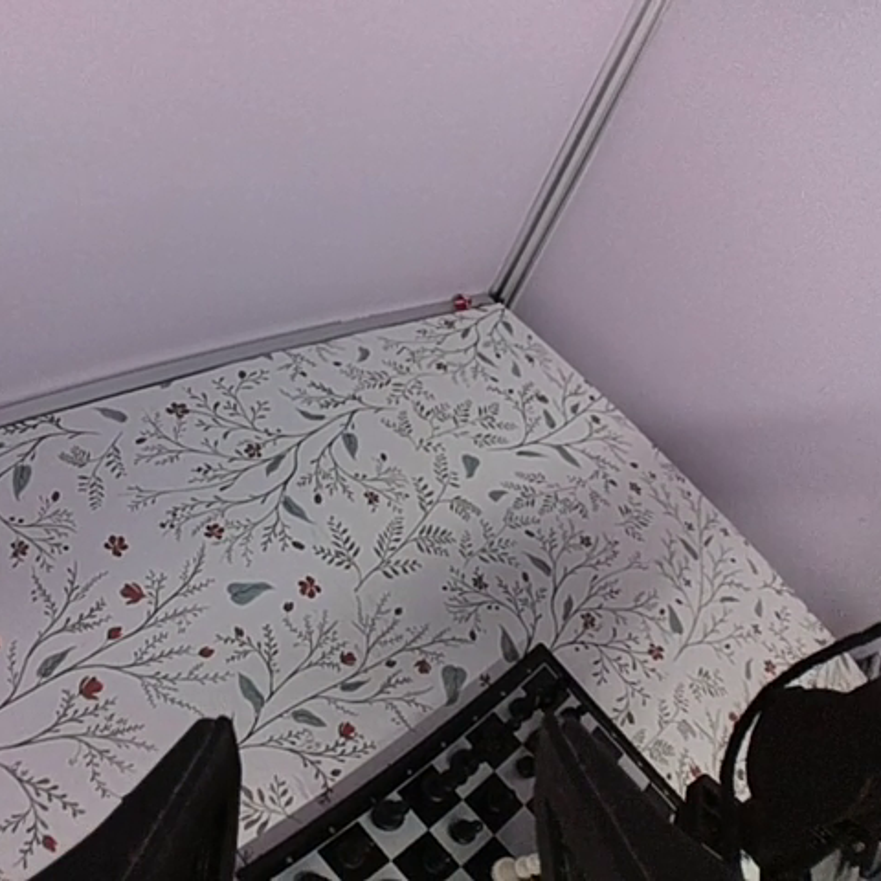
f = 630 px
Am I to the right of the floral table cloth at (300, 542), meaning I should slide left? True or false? True.
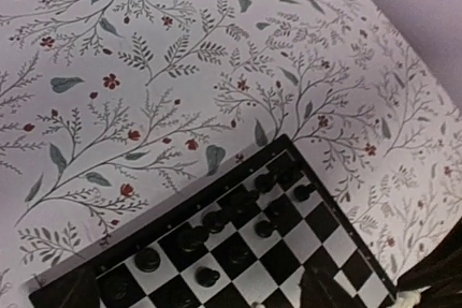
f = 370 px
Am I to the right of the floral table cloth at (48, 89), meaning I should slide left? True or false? True.
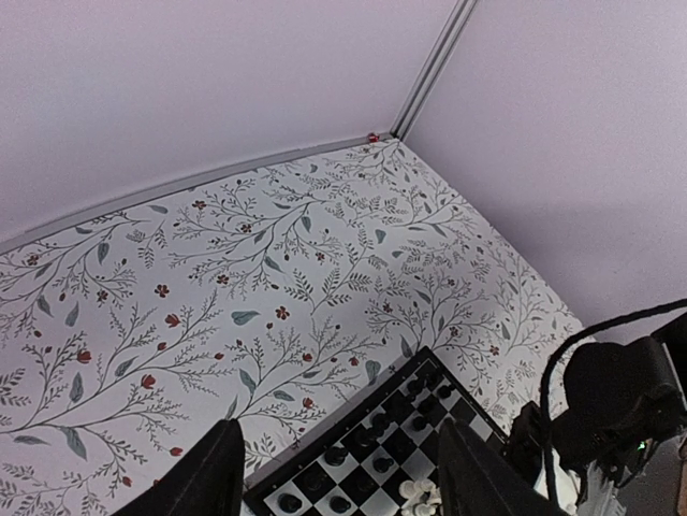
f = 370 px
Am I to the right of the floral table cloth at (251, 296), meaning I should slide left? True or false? True.
